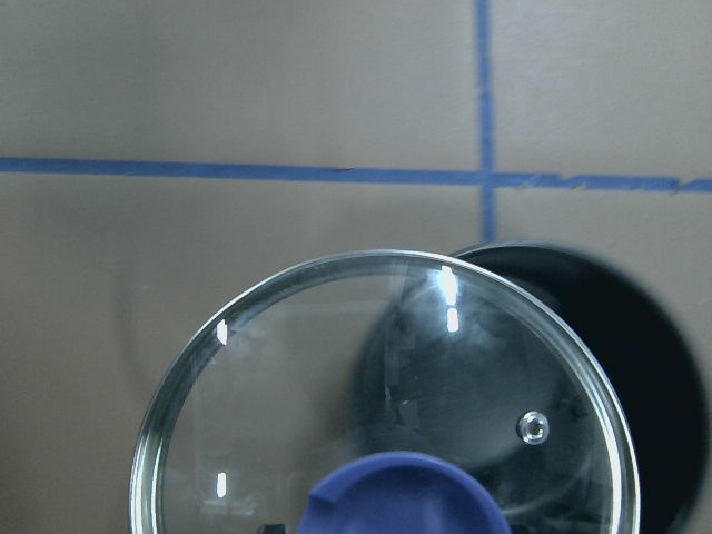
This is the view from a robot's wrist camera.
<question>depth from camera for the point at 620,467
Give it in centimetres. No need to be exact. Return JSON.</question>
<answer>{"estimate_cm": 22}</answer>
<question>Measure how far the point at 554,196 and the point at 431,371 are from each other. Give it in centimetres. No need to be exact. Return JSON.</question>
<answer>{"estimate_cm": 17}</answer>
<question>As seen in the photo, which lies farther from the camera: the point at 554,196 or the point at 431,371? Return JSON.</question>
<answer>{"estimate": "point at 554,196"}</answer>
<question>how far away is the point at 272,348 from the camera in this shot
Give it in centimetres. No need to be exact. Return JSON.</question>
<answer>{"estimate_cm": 24}</answer>
<question>In this picture, how far from the camera is the point at 83,109? Give it in centimetres. No need to be exact. Return JSON.</question>
<answer>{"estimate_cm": 35}</answer>
<question>What's the depth to the point at 300,165? Give it in centimetres. No need to be exact. Return JSON.</question>
<answer>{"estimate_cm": 34}</answer>
<question>Has the point at 10,78 got more than 60 cm of space between it and the camera? Return JSON.</question>
<answer>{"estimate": false}</answer>
